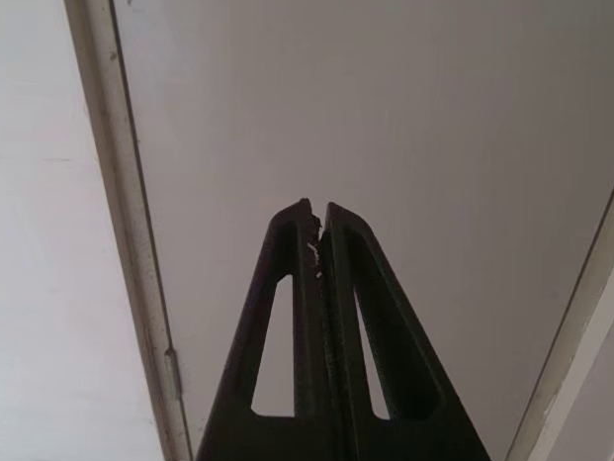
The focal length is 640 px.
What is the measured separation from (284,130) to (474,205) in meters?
0.224

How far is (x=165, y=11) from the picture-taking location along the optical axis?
614mm

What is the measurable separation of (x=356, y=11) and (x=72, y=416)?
68.4 cm

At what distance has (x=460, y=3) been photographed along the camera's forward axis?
59.8 cm

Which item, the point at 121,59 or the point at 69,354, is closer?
the point at 121,59

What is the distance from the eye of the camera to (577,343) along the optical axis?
2.706 ft

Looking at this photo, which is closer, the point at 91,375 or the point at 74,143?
the point at 74,143

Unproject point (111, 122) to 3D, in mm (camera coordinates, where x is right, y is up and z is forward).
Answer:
(-209, 115, 675)

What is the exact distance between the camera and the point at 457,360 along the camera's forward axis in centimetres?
85.3

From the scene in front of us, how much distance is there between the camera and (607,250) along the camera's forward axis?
740 mm

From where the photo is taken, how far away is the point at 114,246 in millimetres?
730

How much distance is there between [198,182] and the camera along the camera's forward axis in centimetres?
71.7

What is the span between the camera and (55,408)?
2.948 ft

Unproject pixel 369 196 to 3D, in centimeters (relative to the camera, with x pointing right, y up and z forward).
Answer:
(6.7, 3.7, 71.7)

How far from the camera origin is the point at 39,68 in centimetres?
62.0

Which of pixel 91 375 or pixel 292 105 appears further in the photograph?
pixel 91 375

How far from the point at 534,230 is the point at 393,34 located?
278 mm

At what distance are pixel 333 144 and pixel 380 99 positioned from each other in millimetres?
68

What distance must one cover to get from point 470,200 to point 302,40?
25.3cm

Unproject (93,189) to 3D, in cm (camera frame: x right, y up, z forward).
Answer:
(-23.5, 4.5, 69.2)

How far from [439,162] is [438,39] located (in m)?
0.131
